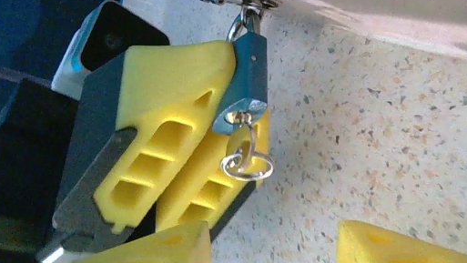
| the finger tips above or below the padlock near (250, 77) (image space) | Below. |
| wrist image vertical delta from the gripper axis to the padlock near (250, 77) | Up by 35 millimetres. |
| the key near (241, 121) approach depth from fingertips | 23 millimetres. |
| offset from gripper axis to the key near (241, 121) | Left by 9 millimetres, up by 22 millimetres. |
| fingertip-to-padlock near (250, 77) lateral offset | Left by 6 millimetres. |
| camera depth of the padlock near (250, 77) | 100 millimetres. |
